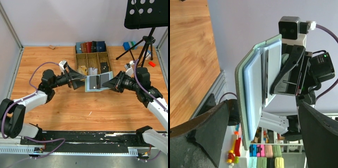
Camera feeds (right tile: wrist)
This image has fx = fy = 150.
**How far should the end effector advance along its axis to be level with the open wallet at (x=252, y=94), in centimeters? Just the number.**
1.7

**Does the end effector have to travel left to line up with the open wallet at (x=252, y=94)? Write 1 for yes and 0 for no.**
1

